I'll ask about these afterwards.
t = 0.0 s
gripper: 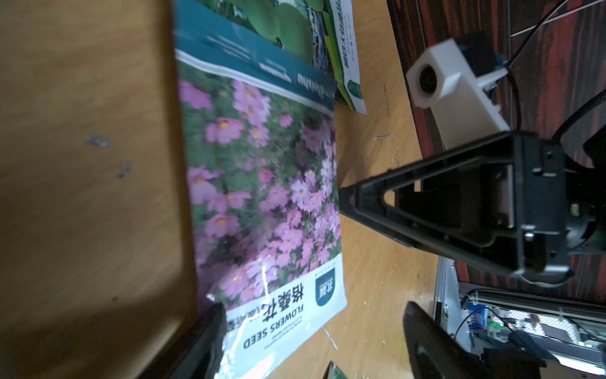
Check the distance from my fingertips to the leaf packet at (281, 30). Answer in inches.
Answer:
About 6.0 inches.
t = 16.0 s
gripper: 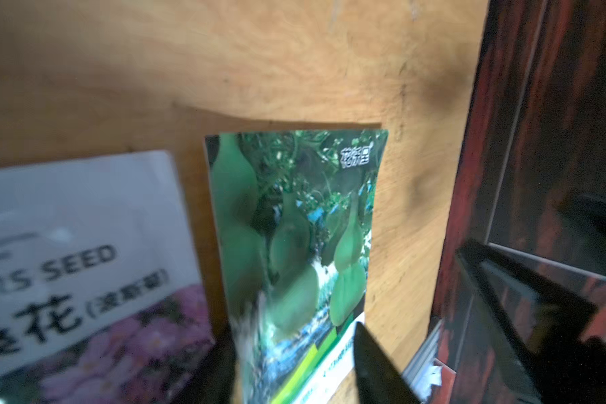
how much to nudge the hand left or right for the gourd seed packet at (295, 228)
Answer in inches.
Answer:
About 0.1 inches right, I think.
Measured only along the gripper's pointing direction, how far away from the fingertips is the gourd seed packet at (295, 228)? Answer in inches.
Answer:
0.9 inches more.
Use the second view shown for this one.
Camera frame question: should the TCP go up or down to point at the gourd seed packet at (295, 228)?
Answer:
Up from the camera's view.
